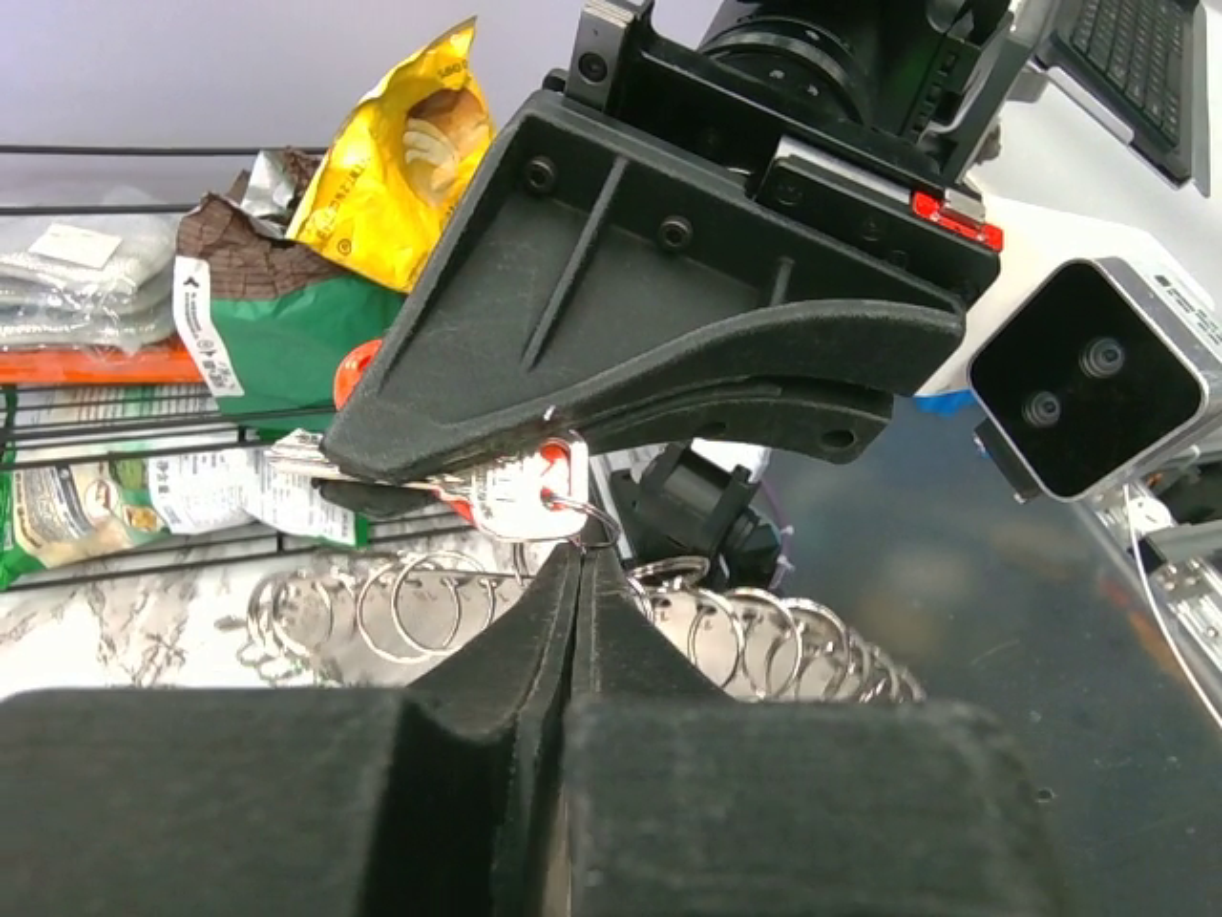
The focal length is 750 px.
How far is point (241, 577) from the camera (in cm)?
58.3
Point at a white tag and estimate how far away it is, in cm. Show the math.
Pixel: (79, 247)
Endpoints: (40, 236), (111, 254)
Apparent size = √((111 − 40)² + (254 − 236)²) = 73 px
True size ≈ 4.4 cm
Depth = focal length × true size / apparent size = 750 × 4.4 / 73 = 45.2 cm
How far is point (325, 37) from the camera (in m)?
0.51
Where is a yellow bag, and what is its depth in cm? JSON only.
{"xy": [388, 186], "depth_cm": 42.5}
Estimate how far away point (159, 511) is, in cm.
52.0
